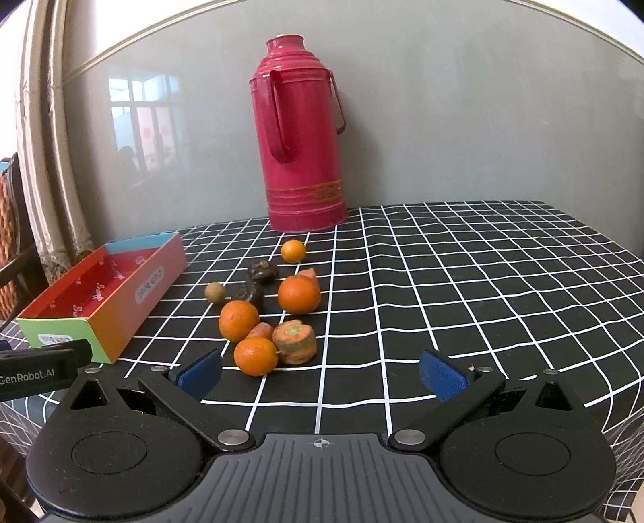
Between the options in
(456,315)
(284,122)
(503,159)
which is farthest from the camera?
(503,159)

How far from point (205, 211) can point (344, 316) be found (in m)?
0.520

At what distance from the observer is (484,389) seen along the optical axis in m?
0.072

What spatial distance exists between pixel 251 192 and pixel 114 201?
0.415 metres

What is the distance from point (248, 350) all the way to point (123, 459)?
17.9cm

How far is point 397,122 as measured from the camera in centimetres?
55.4

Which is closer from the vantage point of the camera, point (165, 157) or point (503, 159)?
point (503, 159)

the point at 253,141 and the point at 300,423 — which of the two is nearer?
the point at 300,423

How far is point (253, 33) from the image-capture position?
47.8cm

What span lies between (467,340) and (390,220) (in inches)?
13.11

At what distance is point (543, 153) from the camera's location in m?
0.538

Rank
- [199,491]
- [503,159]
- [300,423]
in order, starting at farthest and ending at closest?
[503,159] > [300,423] > [199,491]

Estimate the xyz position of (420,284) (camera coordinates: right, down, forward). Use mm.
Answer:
(112, 7, 326)

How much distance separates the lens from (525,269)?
32.0 cm

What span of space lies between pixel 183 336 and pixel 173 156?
51.9 centimetres

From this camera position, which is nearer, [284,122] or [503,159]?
[284,122]

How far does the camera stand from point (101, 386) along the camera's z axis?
0.215 feet

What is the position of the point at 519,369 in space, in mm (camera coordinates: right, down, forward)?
(156, 71, 191)

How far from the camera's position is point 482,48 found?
0.448 meters

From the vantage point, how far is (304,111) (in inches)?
17.00

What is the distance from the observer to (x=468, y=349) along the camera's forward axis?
0.223 m

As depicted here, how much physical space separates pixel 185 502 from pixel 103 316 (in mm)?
281

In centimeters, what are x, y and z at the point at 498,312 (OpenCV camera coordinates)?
(17.4, 3.4, 25.7)
